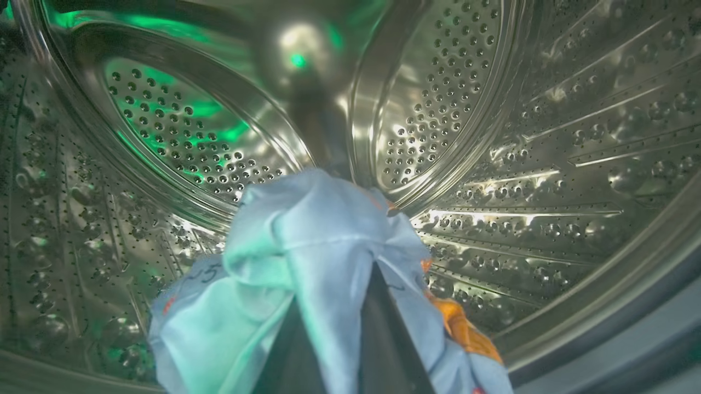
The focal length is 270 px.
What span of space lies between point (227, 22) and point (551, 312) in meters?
0.325

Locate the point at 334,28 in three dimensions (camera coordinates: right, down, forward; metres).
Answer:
(-0.013, -0.168, 0.243)

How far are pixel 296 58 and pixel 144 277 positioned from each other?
25.4 centimetres

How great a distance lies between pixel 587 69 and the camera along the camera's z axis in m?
0.247

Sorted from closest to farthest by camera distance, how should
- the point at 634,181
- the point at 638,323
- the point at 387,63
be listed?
the point at 638,323, the point at 634,181, the point at 387,63

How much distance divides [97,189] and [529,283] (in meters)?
0.408

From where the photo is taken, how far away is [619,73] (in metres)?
0.221

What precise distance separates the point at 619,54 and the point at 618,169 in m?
0.104

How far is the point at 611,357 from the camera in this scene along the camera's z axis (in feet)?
0.358

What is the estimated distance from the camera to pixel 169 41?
26.2cm

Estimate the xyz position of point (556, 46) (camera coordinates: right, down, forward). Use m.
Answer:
(0.219, -0.174, 0.273)

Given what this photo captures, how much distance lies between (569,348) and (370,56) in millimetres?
298

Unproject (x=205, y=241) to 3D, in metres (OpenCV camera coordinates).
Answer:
(-0.164, 0.035, 0.307)

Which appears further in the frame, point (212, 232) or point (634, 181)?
point (212, 232)

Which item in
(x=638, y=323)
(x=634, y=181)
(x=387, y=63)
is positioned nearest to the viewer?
(x=638, y=323)

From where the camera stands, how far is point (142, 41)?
0.852 feet

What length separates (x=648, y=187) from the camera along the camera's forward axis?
7.51 inches

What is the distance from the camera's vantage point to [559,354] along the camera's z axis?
0.412 feet

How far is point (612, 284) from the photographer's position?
0.401 ft

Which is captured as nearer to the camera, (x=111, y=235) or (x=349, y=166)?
(x=111, y=235)

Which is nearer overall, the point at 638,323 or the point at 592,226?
the point at 638,323

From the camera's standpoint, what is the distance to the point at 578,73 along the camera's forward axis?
0.835 feet

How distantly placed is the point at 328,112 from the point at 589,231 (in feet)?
0.891
